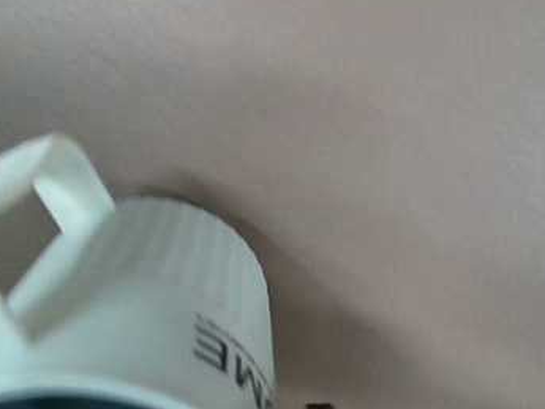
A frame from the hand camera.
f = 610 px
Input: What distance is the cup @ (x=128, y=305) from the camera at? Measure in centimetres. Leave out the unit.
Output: 13.7
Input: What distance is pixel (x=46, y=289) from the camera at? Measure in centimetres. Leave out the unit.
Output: 14.7
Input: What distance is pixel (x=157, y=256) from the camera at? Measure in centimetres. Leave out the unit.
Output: 16.4
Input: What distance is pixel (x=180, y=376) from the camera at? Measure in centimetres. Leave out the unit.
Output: 11.9
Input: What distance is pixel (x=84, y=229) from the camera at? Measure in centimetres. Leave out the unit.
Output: 18.6
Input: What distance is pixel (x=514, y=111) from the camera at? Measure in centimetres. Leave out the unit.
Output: 18.9
